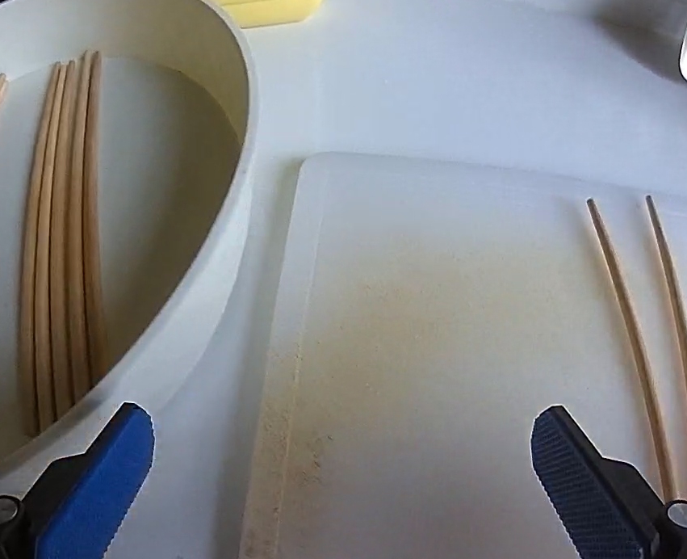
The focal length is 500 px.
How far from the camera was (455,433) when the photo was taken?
183 mm

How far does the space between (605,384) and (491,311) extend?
61mm

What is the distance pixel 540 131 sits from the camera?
273mm

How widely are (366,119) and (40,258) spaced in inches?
7.44

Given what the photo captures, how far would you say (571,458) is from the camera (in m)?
0.09

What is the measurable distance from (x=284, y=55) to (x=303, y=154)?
9.3 centimetres

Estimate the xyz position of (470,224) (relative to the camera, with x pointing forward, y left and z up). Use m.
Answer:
(0.227, -0.060, 0.026)

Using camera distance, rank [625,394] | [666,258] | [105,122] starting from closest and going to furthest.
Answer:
[625,394], [666,258], [105,122]

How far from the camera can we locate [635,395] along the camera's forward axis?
18.7cm

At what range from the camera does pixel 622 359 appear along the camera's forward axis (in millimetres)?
195

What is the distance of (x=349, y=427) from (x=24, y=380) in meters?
0.14

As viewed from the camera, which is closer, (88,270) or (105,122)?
(88,270)

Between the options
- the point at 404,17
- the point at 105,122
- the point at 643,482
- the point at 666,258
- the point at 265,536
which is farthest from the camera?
the point at 404,17

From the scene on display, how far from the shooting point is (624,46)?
330 mm

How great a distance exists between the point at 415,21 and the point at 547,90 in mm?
109

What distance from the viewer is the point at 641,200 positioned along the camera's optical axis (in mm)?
237

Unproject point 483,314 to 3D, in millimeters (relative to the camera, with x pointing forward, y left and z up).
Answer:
(207, -60, -15)

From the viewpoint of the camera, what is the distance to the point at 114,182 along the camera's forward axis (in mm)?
223

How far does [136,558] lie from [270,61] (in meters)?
0.29

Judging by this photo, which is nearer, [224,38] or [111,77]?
[224,38]

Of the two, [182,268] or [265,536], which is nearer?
[265,536]

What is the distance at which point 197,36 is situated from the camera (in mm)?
225

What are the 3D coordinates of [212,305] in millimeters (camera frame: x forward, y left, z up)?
(175, 47, -10)
